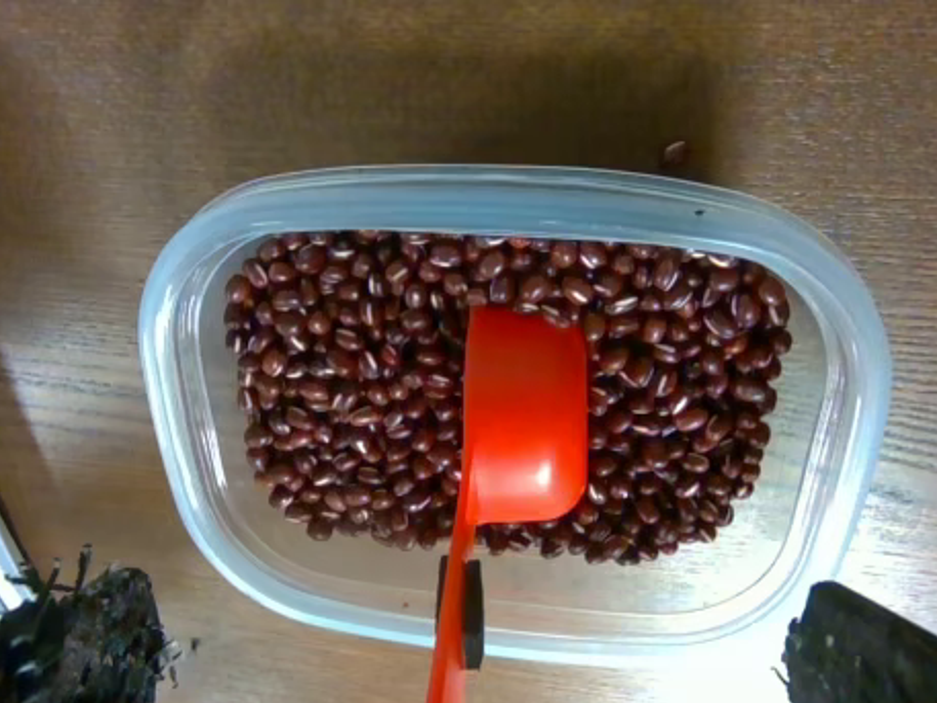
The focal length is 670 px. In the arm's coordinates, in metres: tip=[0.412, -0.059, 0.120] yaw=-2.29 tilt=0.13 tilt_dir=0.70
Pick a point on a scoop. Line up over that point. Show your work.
Scoop: at (523, 376)
Spot straight below the gripper: (521, 414)
Offset right in the picture ≈ 0.000 m
Offset up in the picture ≈ 0.006 m
Picture right, in the arm's axes = (cos(yaw), sin(yaw)) = (cos(-2.29), sin(-2.29)) = (-0.659, -0.752)
Picture up, in the arm's axes = (-sin(yaw), cos(yaw)) = (0.752, -0.659)
Move = offset right × picture right + offset up × picture up = 0.000 × (-0.659, -0.752) + 0.006 × (0.752, -0.659) = (0.005, -0.004) m
Goal = tip + move = (0.412, -0.059) + (0.005, -0.004) = (0.417, -0.063) m
Length of the move = √(0.005² + (-0.004)²) = 0.006 m
Lined up before the move (within 0.02 m)? 0.006 < 0.02, so yes
